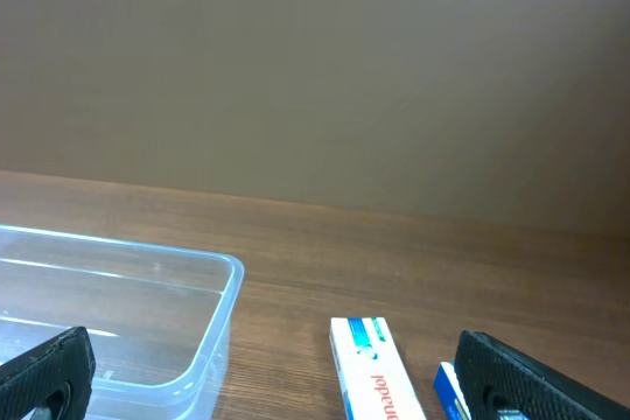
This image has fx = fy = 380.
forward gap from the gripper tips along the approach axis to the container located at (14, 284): 19.7 centimeters
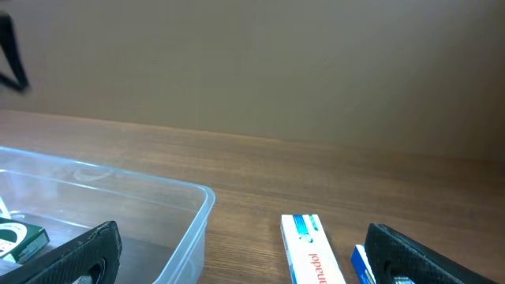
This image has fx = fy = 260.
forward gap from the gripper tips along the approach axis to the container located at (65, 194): 19.9 centimeters
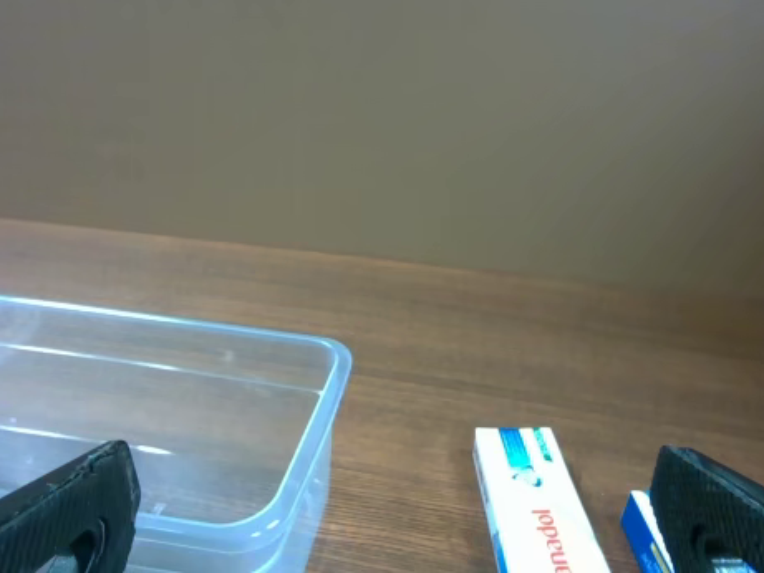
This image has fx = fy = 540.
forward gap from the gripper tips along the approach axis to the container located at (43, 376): 19.5 centimeters
